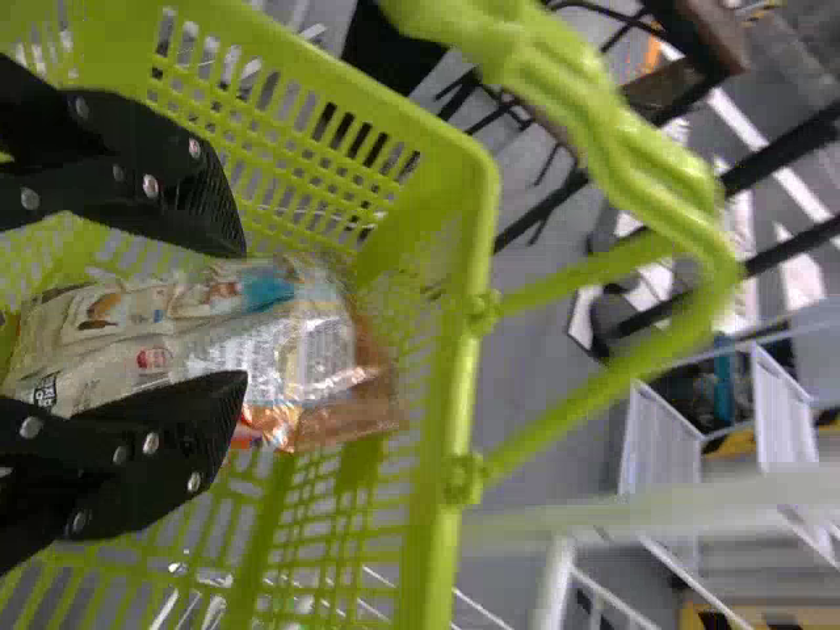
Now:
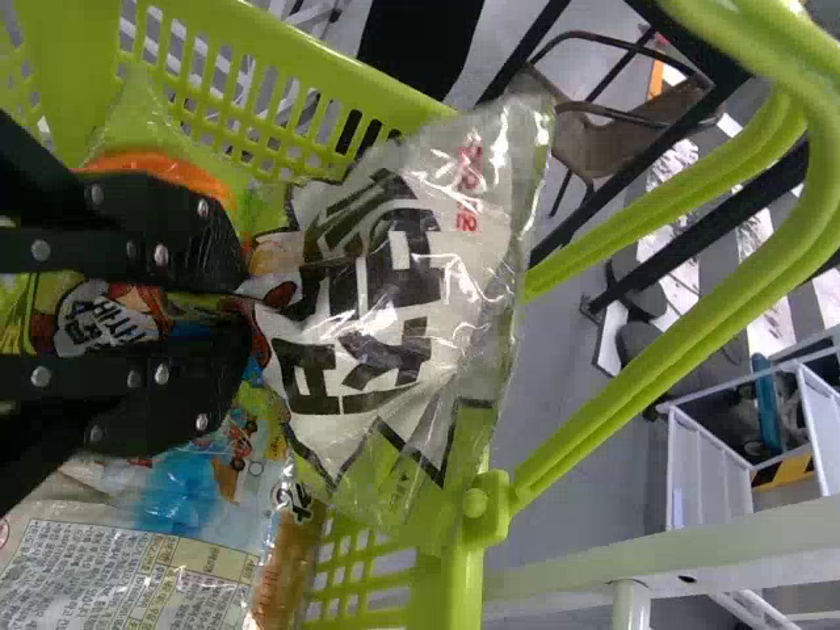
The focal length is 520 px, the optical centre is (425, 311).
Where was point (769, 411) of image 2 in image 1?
[723, 387]
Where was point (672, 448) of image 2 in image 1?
[631, 415]
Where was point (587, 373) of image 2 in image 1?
[559, 339]
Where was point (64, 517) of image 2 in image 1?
hidden
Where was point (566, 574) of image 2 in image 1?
[516, 528]
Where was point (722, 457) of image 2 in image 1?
[677, 426]
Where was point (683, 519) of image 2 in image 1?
[635, 479]
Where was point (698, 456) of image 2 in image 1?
[655, 423]
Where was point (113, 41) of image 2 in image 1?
[148, 45]
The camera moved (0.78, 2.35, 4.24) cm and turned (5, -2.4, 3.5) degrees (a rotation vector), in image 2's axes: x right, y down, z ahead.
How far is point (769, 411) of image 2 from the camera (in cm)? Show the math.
Same point in image 1: (723, 387)
Lens distortion: small
Corrected for the turn = (723, 387) rotated by (-5, 2.4, -3.5) degrees = (763, 417)
Disparity in x = 763 - 769 = -6 px, too small to triangulate
Depth by eye ~ 185.1 cm
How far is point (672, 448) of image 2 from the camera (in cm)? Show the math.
Same point in image 1: (631, 415)
Lens distortion: small
Corrected for the turn = (631, 415) rotated by (-5, 2.4, -3.5) degrees = (669, 451)
Disparity in x = 669 - 672 = -3 px, too small to triangulate
Depth by eye ~ 163.8 cm
